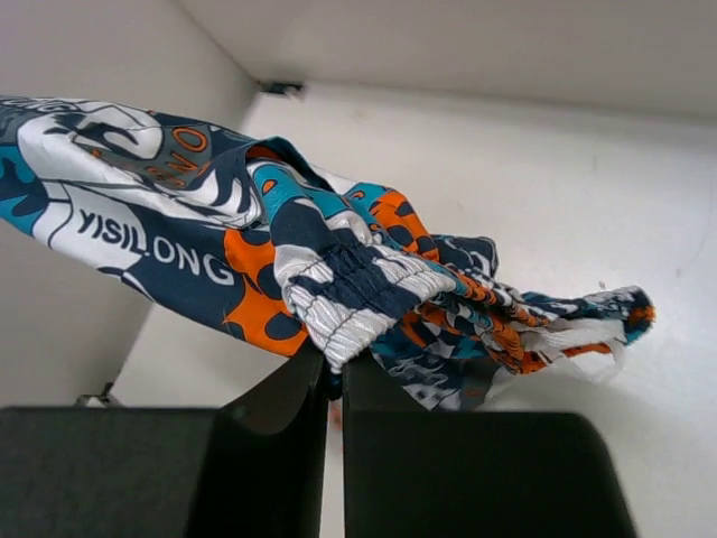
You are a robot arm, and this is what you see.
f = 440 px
For this image, determine the depth of the surface at (123, 501). Round it. ~0.03 m
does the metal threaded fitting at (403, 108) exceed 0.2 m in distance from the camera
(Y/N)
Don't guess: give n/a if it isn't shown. n/a
Find the shorts and give the pixel. Don't guess: give n/a if it isn't shown. (169, 224)
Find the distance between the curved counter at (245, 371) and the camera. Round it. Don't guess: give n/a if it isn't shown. n/a
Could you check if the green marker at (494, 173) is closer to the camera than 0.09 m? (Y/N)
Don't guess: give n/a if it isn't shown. n/a
